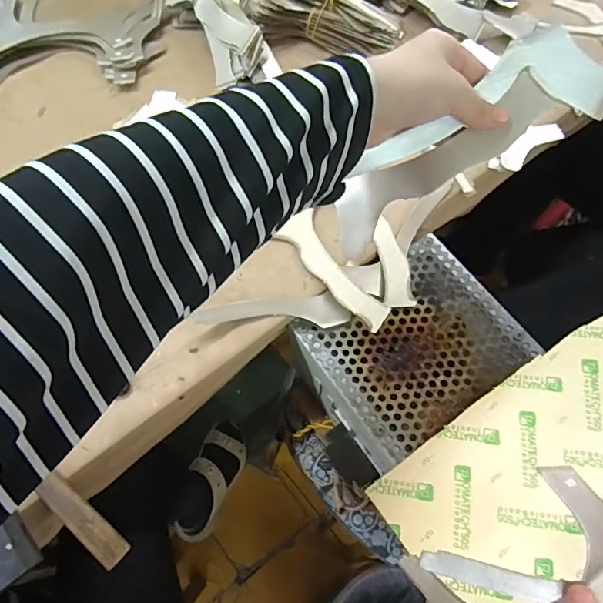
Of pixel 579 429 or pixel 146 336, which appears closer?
pixel 146 336

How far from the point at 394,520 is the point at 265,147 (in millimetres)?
338

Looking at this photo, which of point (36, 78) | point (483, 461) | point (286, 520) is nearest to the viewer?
point (483, 461)

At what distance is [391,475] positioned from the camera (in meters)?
0.42

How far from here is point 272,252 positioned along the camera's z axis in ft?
1.62

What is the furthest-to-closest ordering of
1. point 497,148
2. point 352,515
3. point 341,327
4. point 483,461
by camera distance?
1. point 352,515
2. point 341,327
3. point 483,461
4. point 497,148

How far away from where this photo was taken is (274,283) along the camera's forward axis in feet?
1.59

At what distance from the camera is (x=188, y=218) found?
21.1cm

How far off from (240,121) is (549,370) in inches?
15.57

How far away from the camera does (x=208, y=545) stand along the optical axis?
0.97 m

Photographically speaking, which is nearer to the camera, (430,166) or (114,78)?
(430,166)

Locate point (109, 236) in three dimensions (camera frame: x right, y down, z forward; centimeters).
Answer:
(-8.0, -2.7, 18.7)

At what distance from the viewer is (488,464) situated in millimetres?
418

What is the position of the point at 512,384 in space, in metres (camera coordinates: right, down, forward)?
(0.210, 0.084, 0.453)

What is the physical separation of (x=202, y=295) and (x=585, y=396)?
394 millimetres

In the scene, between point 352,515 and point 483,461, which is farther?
point 352,515

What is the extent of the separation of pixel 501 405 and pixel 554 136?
0.34 metres

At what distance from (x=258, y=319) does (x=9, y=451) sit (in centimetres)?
29.3

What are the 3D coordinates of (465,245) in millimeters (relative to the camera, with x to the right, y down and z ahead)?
(425, -143, 1197)

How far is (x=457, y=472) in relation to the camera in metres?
0.42

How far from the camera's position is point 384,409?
0.45 metres

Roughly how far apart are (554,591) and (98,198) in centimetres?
34.4

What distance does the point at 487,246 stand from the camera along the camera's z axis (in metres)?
1.17
